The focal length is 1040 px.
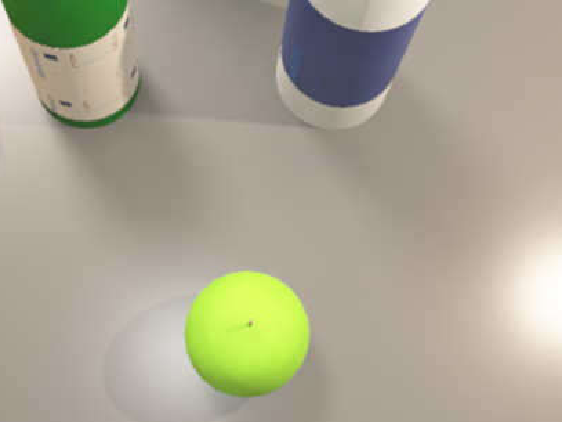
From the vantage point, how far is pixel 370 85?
0.621 m

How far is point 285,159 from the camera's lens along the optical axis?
2.231 ft

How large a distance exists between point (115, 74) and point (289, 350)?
19.1cm

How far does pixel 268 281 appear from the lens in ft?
1.972

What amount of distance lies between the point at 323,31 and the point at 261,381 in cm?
19.7

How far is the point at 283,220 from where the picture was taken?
26.34 inches

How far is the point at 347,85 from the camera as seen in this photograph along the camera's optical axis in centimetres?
61.5

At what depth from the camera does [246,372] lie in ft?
1.911

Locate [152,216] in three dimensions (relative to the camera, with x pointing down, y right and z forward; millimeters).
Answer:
(3, -82, 663)

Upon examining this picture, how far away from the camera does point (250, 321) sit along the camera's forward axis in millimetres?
571

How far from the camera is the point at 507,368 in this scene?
65.4 cm

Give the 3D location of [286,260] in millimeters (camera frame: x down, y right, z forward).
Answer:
(32, 4, 662)

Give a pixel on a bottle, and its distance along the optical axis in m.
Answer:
(69, 8), 0.527 m
